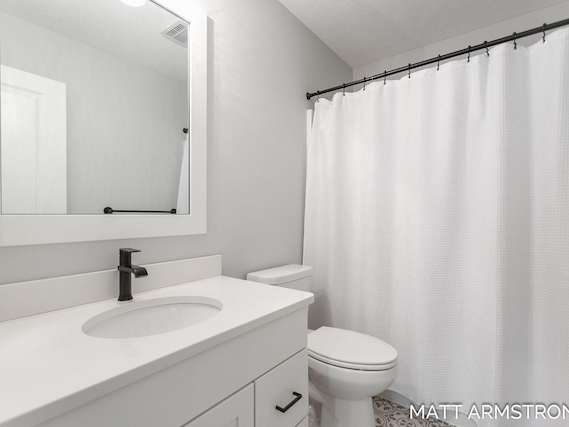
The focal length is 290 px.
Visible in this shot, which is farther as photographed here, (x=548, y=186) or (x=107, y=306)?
(x=548, y=186)

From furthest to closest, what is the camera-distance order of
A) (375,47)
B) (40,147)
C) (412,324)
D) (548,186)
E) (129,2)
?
(375,47) > (412,324) > (548,186) > (129,2) > (40,147)

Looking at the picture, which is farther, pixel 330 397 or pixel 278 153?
pixel 278 153

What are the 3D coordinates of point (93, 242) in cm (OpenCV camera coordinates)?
(-64, 10, 96)

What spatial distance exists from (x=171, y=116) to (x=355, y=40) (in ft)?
5.17

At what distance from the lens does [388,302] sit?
1674 mm

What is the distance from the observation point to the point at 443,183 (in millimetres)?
1496

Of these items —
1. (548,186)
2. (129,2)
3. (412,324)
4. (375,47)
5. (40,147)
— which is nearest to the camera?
(40,147)

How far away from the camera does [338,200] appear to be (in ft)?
6.04

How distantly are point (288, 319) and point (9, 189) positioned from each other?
88cm

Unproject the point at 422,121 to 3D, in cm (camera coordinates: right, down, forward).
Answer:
(73, -48, 156)

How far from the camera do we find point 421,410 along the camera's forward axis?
1.58 m

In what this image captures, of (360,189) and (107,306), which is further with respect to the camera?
(360,189)

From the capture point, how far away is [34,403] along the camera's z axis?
0.43 meters

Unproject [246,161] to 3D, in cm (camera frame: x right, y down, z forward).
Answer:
(-20, -27, 151)

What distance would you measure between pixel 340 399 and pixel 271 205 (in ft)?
3.32

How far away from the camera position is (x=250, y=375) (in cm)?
78

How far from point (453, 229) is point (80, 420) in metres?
1.57

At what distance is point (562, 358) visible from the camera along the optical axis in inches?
49.9

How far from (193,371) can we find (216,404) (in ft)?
0.39

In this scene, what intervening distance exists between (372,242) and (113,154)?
4.47 feet

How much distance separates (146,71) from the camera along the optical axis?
113 centimetres

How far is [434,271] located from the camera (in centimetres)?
152
